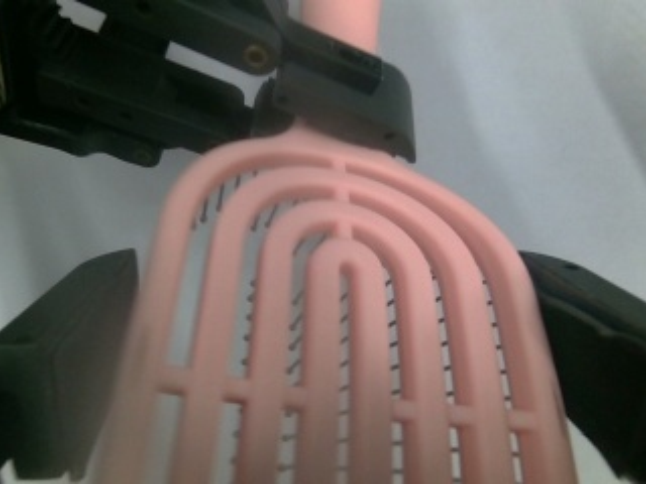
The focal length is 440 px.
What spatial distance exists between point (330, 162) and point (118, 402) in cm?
5.6

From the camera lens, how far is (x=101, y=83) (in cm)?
10.2

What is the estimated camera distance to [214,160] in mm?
80

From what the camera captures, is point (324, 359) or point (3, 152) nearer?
point (324, 359)

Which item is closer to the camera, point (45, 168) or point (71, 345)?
point (71, 345)

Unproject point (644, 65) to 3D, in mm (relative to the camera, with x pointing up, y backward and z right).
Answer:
(73, -194, 132)

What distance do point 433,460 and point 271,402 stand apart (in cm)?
2.6

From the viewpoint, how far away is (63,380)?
0.059 m

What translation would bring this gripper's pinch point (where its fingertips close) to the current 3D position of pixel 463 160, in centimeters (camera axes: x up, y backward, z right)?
(4.0, -7.7, 6.0)

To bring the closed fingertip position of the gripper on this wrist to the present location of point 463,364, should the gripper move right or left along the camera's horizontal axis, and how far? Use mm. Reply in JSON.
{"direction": "right", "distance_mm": 25}

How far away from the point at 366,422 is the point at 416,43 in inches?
6.85

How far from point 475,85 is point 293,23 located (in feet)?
0.428

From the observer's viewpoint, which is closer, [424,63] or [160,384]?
[160,384]

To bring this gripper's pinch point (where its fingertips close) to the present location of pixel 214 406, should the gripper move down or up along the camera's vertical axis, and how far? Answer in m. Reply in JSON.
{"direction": "down", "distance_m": 0.018}

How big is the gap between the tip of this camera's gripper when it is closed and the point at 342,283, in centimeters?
3.5

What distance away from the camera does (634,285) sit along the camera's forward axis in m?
0.185

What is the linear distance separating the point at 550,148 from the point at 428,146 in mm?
49

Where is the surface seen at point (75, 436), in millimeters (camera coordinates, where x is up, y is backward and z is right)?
(-29, -62, -37)

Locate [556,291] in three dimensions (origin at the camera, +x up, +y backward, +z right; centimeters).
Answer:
(-0.9, -8.3, 4.2)

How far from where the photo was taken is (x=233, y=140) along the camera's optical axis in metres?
0.119

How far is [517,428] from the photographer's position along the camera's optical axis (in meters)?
0.074

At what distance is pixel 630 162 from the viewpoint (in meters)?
0.190

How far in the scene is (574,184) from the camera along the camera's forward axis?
189 millimetres

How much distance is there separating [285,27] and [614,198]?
0.160 meters

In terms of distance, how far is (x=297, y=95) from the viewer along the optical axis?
0.083 m
